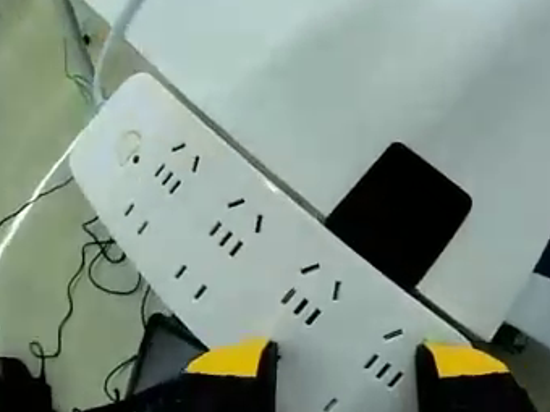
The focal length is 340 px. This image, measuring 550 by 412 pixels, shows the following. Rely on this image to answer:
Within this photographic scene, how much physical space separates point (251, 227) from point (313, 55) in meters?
0.103

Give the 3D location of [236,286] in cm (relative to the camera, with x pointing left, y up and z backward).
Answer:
(1.6, -3.2, -13.4)

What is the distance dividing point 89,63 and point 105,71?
830mm

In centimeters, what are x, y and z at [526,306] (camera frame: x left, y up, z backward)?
(-18.9, -8.3, -20.1)

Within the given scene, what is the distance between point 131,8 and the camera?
213 mm

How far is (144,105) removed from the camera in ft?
0.544

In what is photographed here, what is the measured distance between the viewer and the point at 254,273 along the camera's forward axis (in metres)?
0.134

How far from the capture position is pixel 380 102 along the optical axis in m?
0.161

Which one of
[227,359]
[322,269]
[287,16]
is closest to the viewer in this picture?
[227,359]

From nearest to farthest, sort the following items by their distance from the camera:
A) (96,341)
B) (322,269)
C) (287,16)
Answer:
(322,269), (287,16), (96,341)

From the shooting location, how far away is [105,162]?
0.162 meters

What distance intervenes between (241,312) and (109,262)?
3.225 feet

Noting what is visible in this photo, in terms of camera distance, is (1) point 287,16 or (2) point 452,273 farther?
(1) point 287,16

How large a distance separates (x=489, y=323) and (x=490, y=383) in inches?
2.77

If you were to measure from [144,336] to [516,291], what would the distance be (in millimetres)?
898

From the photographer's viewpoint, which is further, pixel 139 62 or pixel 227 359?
pixel 139 62

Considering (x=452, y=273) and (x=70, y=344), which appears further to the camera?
(x=70, y=344)

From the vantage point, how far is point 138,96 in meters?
0.169

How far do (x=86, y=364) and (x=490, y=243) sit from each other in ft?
3.804

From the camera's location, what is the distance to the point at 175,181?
151 millimetres

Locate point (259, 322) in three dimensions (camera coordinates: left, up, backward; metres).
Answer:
(0.007, -0.046, -0.129)

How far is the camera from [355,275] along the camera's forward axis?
12.7 cm

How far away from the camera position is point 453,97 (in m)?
0.156
